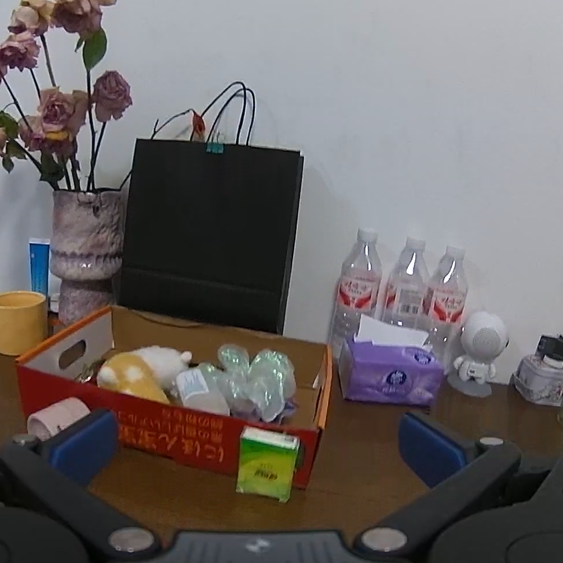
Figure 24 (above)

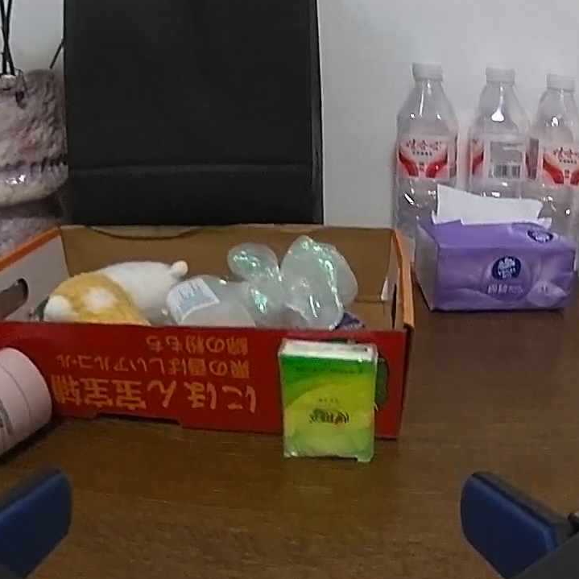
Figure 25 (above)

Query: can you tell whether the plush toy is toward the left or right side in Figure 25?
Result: Left
